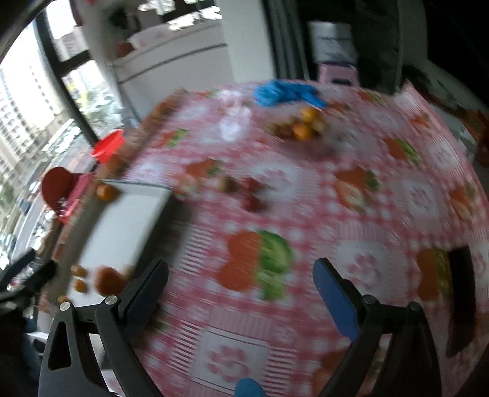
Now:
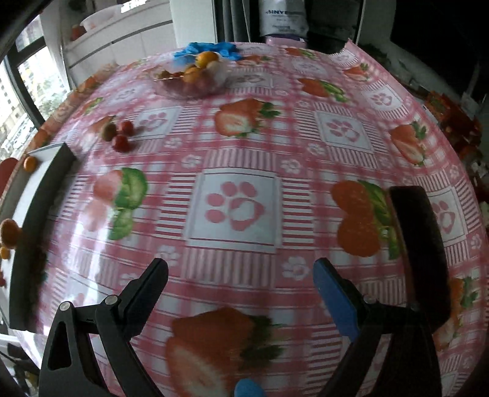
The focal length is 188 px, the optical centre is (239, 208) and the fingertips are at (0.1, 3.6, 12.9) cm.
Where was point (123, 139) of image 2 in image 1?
[253, 200]
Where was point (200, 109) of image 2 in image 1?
[317, 173]
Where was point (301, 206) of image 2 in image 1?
[400, 271]
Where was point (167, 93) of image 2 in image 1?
[283, 150]
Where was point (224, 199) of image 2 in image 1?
[358, 268]
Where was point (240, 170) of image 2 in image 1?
[363, 243]
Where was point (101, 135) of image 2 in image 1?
[217, 186]
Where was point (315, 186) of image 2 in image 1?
[407, 254]
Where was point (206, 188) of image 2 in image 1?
[344, 258]
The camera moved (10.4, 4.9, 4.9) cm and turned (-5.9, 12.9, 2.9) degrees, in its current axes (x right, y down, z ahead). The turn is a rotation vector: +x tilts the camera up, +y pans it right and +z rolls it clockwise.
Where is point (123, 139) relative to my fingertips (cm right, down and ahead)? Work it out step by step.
Match in image 1: (253, 200)
Lens distortion: too large to triangulate
Depth by eye ≈ 18.3 cm
Right of the camera ≈ -14.0 cm
Down from the camera ≈ -8.3 cm
Offset = (right, down, depth) - fingertips = (-14.0, -8.3, 18.3) - (0.1, 3.6, 12.9) = (-14.1, -11.9, 5.4) cm
Between the fingers? no
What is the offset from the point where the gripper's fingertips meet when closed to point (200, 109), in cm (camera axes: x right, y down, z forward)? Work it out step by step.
Match in image 1: (317, 173)
Lens distortion: too large to triangulate
Depth by eye ≈ 22.2 cm
Right of the camera ≈ -5.2 cm
Down from the camera ≈ -13.2 cm
Offset = (right, down, depth) - fingertips = (-5.2, -13.2, 22.2) - (0.1, 3.6, 12.9) = (-5.3, -16.8, 9.3) cm
Between the fingers? no
